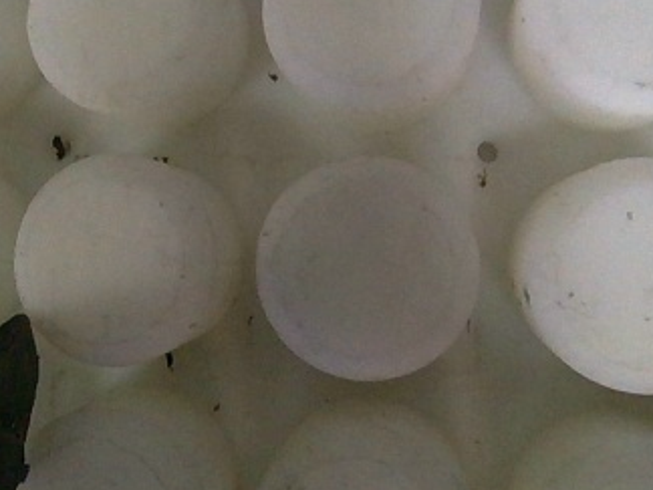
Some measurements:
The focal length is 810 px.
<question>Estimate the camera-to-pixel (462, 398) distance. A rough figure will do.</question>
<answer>105 mm</answer>
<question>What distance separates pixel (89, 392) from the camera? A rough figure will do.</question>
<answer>107 mm</answer>
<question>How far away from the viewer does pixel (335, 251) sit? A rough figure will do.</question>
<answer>90 mm</answer>
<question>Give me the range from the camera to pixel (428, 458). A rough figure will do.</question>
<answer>94 mm</answer>
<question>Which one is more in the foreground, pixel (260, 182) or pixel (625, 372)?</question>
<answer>pixel (625, 372)</answer>
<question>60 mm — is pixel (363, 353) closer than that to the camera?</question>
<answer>nope</answer>
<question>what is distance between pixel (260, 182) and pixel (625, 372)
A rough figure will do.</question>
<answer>50 mm</answer>
